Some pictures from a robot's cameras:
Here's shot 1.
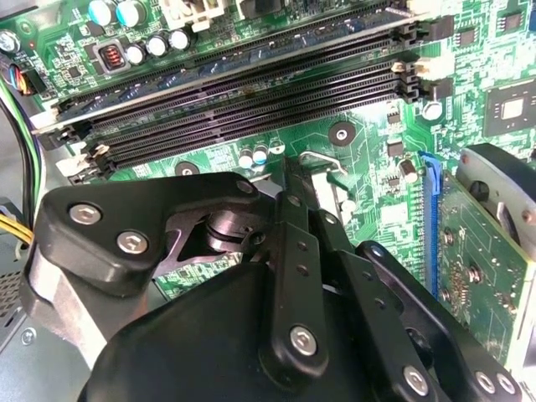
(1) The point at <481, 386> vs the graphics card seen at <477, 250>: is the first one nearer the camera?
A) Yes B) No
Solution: A)
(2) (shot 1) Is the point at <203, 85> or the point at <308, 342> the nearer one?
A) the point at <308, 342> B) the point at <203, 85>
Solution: A)
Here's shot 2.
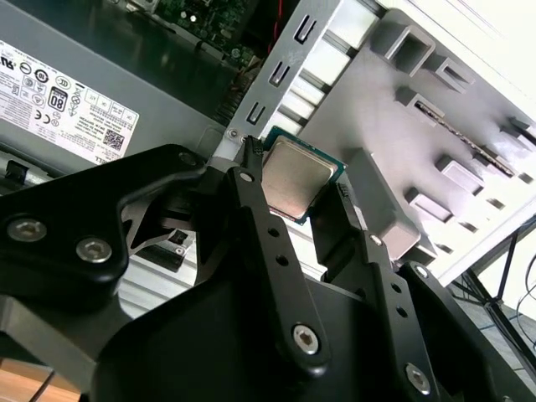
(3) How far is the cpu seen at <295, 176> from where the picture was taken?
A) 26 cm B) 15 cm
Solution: B)
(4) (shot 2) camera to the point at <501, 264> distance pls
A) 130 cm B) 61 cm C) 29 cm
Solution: A)
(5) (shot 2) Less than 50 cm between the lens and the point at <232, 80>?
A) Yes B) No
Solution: A)
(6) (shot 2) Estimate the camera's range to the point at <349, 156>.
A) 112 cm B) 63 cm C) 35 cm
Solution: C)
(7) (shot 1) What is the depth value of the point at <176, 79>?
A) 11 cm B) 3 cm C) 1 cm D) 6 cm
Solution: A)
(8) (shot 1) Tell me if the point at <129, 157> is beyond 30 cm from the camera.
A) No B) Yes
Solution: A)
